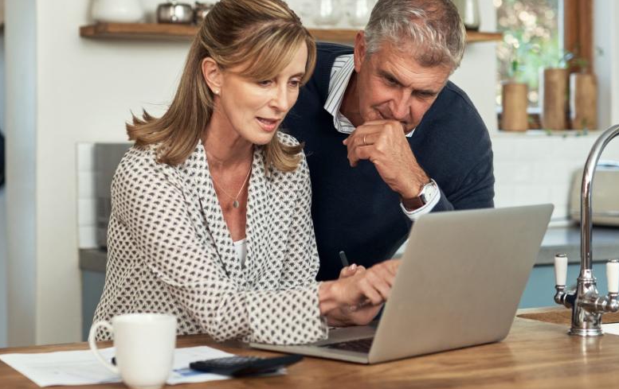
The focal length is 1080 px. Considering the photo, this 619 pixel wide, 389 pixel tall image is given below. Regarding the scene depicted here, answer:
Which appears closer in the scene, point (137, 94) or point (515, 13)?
point (137, 94)

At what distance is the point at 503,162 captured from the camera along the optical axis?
4388mm

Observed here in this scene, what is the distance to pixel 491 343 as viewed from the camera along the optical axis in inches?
74.5

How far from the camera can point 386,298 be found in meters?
1.81

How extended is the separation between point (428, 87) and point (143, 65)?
1.76m

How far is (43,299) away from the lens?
3.66 meters

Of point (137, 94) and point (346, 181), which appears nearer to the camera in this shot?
point (346, 181)

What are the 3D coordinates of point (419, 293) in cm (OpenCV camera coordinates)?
(17, 15, 168)

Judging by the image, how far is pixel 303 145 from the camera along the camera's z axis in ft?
7.58

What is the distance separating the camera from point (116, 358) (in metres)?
1.52

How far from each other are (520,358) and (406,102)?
0.68m

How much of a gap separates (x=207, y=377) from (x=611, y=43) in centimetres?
347

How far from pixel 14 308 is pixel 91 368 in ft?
7.61

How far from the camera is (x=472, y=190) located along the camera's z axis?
2589 mm

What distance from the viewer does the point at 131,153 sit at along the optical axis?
78.7 inches

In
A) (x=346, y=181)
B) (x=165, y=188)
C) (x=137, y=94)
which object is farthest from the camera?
(x=137, y=94)

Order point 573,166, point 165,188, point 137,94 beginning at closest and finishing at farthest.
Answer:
1. point 165,188
2. point 137,94
3. point 573,166

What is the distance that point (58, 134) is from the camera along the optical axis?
3649mm

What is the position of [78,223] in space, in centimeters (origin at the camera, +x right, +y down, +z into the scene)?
(-78, 10, 368)

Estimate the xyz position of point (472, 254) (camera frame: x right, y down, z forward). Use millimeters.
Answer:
(259, 97, 1734)

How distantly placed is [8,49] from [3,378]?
246cm

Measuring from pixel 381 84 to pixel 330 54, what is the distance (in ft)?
1.38

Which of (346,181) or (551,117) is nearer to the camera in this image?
(346,181)
